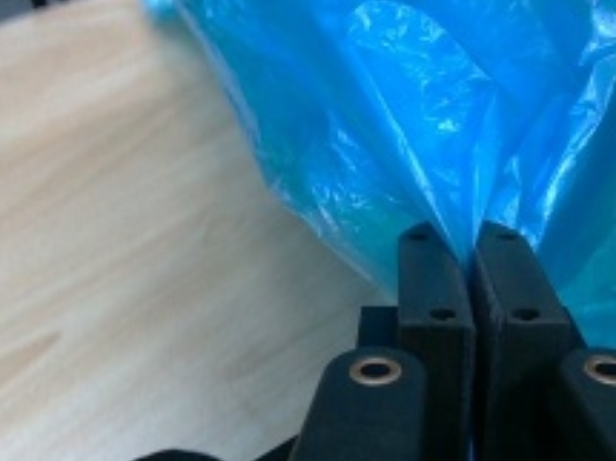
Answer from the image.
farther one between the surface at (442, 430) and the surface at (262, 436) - The surface at (262, 436).
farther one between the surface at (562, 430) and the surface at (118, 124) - The surface at (118, 124).
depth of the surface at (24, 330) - 9.4 inches.
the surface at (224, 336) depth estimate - 9.2 inches.
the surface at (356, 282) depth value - 9.7 inches.
